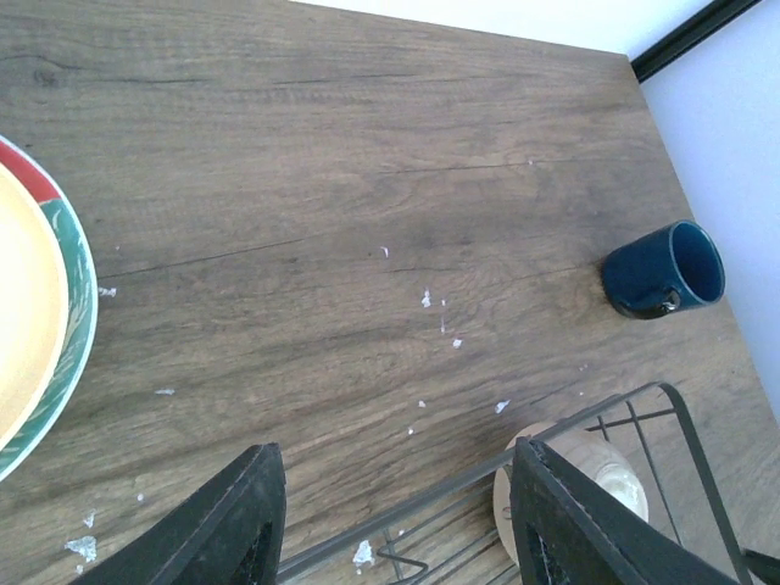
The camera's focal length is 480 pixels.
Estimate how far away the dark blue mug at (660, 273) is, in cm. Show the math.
Real span ~ 11.8 cm
Opposite edges: (606, 292), (718, 254)
Apparent span = sqrt((718 - 606)**2 + (292 - 254)**2) = 118 px
Depth = focal length * real span / apparent span = 480 * 11.8 / 118 = 48.0 cm
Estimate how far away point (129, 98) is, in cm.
32.4
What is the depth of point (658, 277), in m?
0.464
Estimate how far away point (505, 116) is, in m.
0.522
